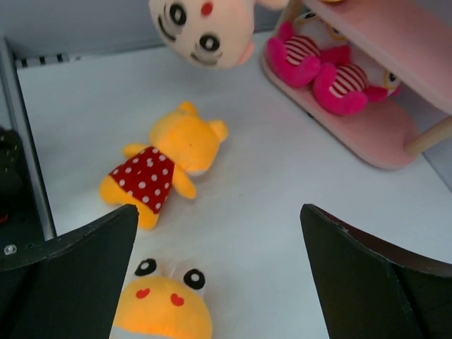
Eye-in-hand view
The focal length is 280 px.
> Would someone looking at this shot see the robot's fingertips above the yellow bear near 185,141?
no
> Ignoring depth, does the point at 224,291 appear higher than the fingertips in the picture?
no
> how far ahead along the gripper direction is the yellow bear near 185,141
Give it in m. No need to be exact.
0.21 meters
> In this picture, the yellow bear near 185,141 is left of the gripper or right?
left
